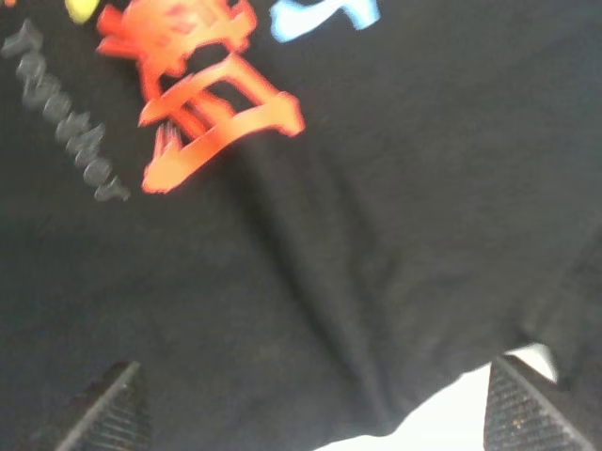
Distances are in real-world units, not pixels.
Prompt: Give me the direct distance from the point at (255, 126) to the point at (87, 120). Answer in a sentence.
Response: I get 5.8 cm.

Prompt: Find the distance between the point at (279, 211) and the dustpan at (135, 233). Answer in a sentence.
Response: I can't find the dustpan in this picture.

